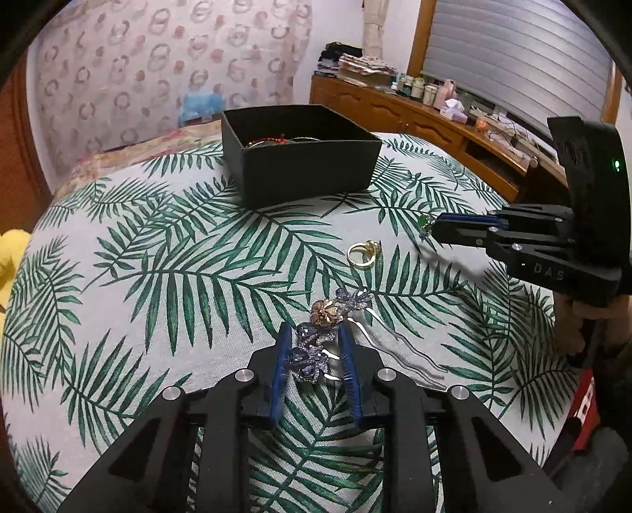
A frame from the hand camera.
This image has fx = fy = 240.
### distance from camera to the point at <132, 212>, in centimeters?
17.9

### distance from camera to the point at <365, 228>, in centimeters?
20.0

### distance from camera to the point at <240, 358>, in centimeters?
12.0

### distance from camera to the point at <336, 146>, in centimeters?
18.1

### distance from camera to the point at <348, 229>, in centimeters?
19.7

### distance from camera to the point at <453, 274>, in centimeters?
18.1

